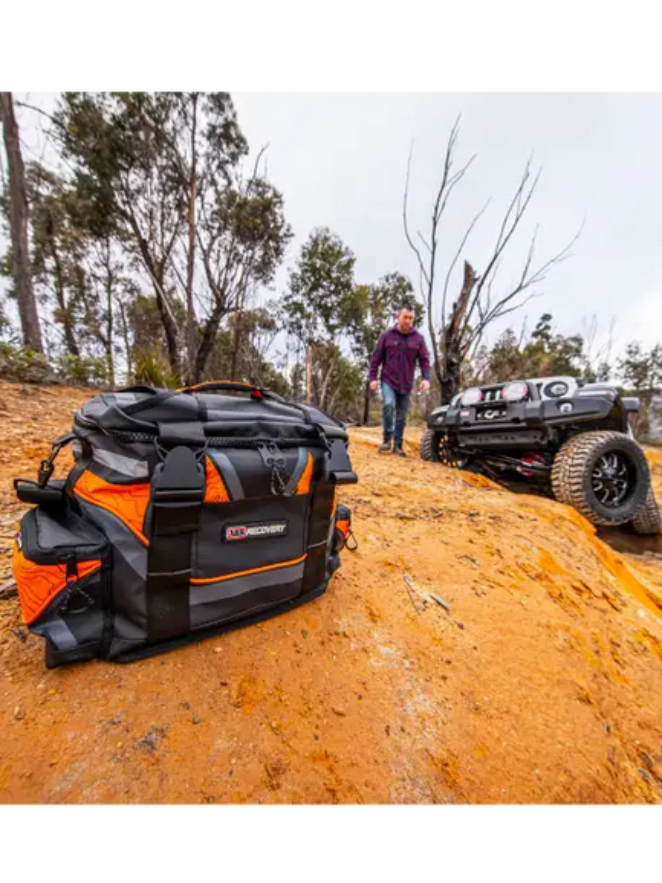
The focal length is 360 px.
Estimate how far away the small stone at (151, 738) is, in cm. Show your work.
Opposite edges: (139, 750), (166, 728)
True size ≈ 8.7 cm
Size in the image = sqrt((166 - 139)^2 + (750 - 728)^2) = 35 px
Depth = focal length * true size / size in the image = 360 * 8.7 / 35 = 89.5 cm
